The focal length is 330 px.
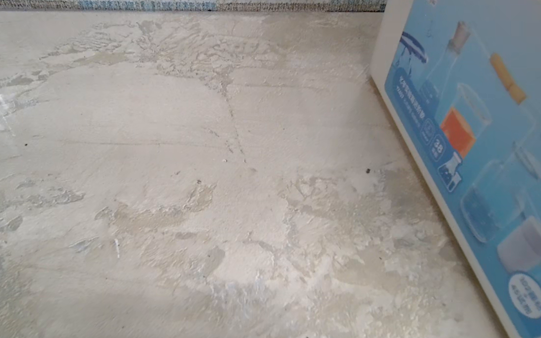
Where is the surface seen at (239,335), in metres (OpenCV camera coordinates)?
(-0.016, 0.077, 0.158)

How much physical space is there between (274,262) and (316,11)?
326mm

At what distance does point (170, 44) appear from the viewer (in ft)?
1.04

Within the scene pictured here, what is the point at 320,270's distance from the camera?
185mm

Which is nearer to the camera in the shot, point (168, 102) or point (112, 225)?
point (112, 225)

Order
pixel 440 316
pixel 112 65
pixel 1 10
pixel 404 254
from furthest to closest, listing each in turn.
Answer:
pixel 1 10 → pixel 112 65 → pixel 404 254 → pixel 440 316

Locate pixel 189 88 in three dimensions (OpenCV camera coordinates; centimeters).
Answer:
(-6.9, -6.2, 27.6)

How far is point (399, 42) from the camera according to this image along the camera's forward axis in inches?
9.71

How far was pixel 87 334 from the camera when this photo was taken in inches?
5.85

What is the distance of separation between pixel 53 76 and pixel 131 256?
183mm

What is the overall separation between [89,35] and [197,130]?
165mm

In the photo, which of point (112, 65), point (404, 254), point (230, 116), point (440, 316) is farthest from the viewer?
point (112, 65)

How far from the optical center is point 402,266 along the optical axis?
19.2cm

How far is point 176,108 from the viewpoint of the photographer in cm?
25.9

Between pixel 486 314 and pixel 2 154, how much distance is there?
309 millimetres

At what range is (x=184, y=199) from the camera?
0.674 ft

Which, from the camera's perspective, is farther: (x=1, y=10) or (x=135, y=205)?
(x=1, y=10)

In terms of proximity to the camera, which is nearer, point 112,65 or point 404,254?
point 404,254

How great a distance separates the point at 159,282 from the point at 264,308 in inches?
2.27

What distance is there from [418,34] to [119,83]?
0.23 m

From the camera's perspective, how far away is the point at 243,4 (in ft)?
1.27

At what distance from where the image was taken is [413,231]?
208 mm

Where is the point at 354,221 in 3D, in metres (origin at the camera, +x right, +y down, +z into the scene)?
(0.051, 0.031, 0.209)
